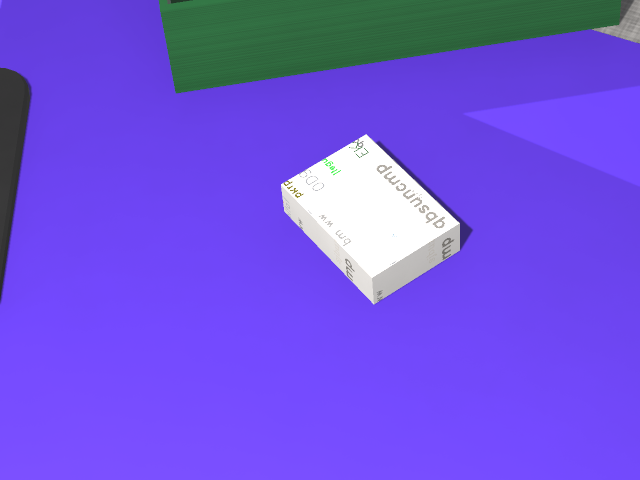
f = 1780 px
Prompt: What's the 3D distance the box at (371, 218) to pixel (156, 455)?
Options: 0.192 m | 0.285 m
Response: 0.192 m

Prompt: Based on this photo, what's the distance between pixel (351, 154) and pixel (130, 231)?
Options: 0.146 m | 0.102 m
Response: 0.146 m

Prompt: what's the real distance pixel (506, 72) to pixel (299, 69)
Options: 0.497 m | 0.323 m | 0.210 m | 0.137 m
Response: 0.137 m

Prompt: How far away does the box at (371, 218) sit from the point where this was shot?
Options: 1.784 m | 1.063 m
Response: 1.063 m

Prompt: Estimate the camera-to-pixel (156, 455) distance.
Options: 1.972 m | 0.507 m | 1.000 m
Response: 1.000 m

